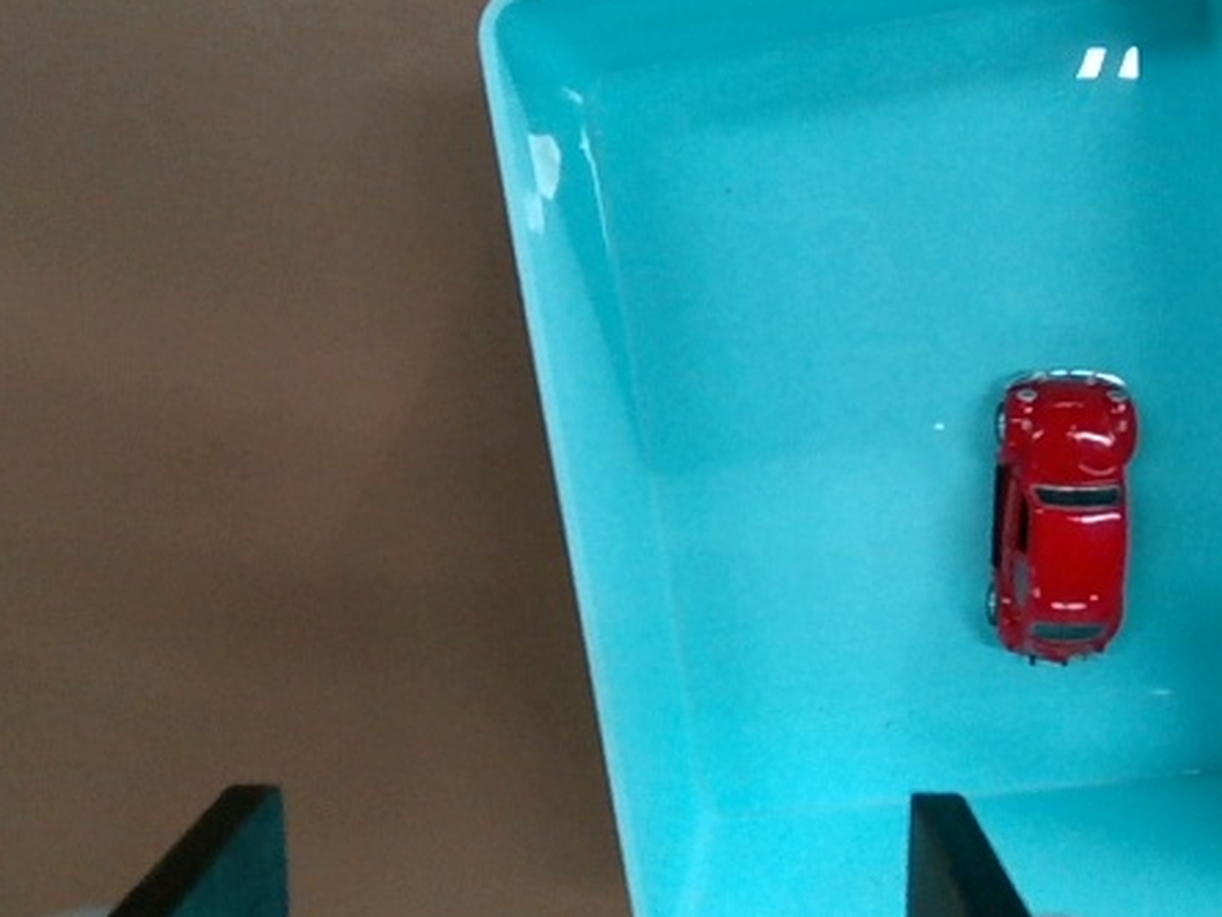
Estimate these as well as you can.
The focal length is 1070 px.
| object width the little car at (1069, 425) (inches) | 1.7 |
